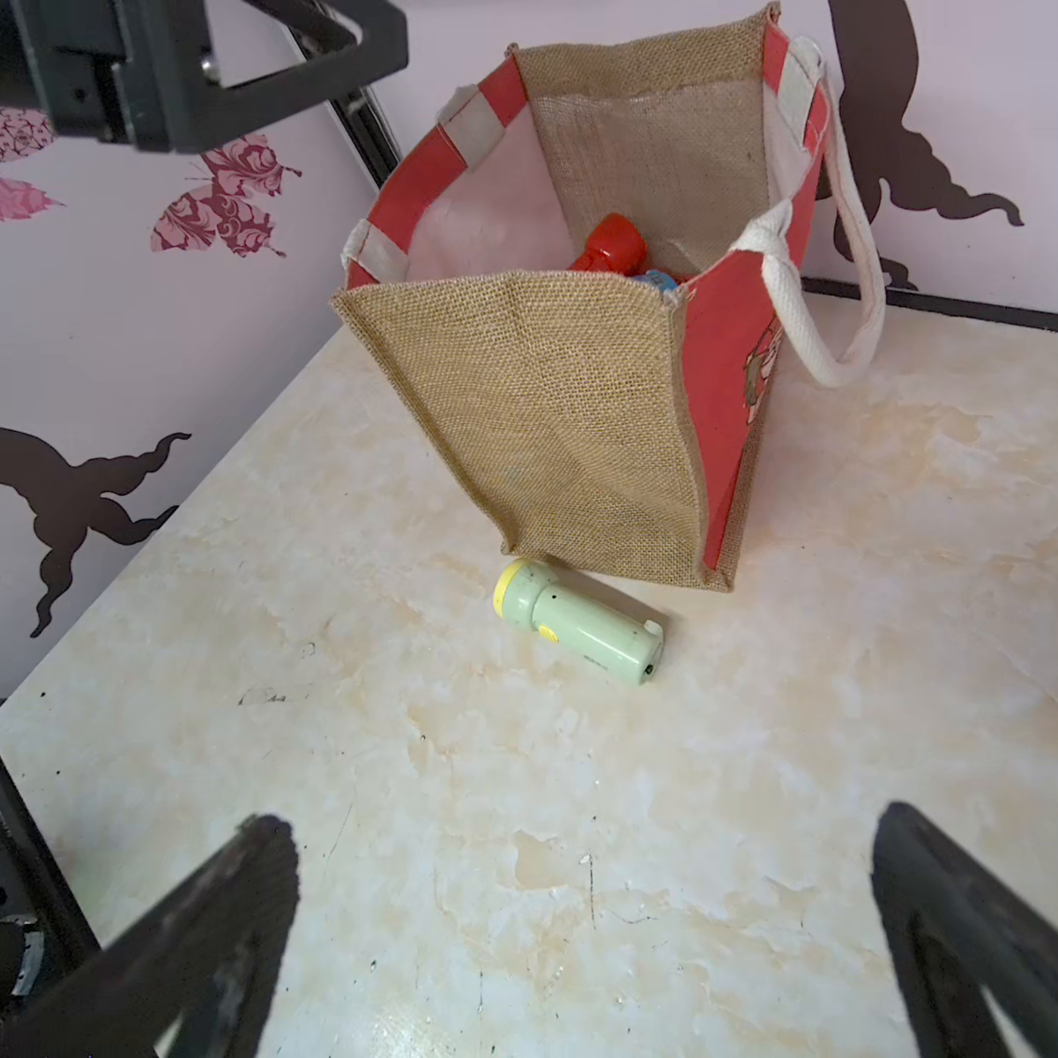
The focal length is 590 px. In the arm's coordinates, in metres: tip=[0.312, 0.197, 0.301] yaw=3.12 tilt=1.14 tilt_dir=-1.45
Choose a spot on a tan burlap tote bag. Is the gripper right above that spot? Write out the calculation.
Tan burlap tote bag: at (566, 413)
Where the gripper would land: (738, 953)
Error right in the image ≈ -0.045 m
Error up in the image ≈ 0.214 m
Image right, in the arm's axes = (cos(yaw), sin(yaw)) = (cos(3.12), sin(3.12)) = (-1.000, 0.022)
Image up, in the arm's axes = (-sin(yaw), cos(yaw)) = (-0.022, -1.000)
Move = error right · image right + error up · image up = -0.045 · (-1.000, 0.022) + 0.214 · (-0.022, -1.000) = (0.040, -0.215) m
Goal = tip + move = (0.312, 0.197) + (0.040, -0.215) = (0.352, -0.018) m
Distance to move = √(0.040² + (-0.215)²) = 0.219 m
Lined up (within 0.02 m)? 0.219 ≥ 0.02, so no
